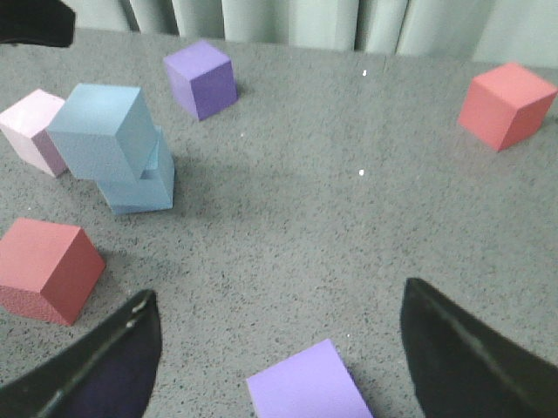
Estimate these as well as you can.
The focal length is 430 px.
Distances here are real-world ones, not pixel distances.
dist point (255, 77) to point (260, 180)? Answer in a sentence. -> The straight-line distance between point (255, 77) and point (260, 180) is 19.2 cm.
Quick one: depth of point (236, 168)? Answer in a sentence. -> Point (236, 168) lies at roughly 47.8 cm from the camera.
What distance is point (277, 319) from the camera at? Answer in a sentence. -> The camera is separated from point (277, 319) by 36.2 cm.
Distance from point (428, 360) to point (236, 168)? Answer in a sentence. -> Point (428, 360) lies at a distance from point (236, 168) of about 39.5 cm.
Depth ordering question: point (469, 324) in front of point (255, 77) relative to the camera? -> Yes.
